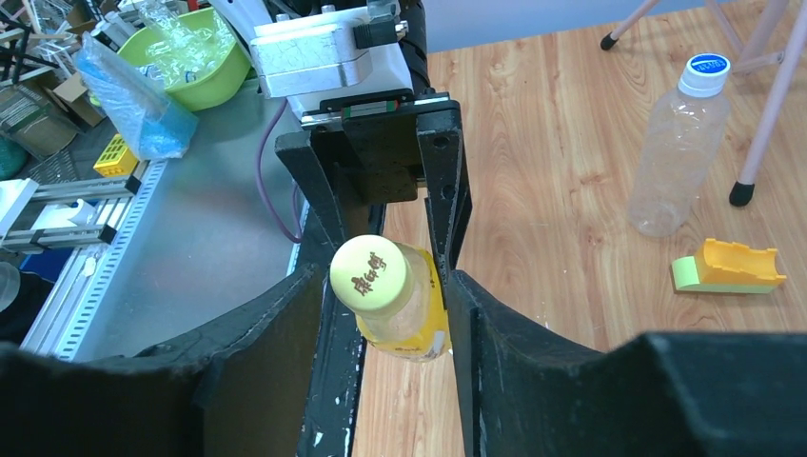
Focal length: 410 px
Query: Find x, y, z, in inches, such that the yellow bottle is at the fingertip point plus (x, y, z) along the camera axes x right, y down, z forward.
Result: 0.0, 0.1, 0.0
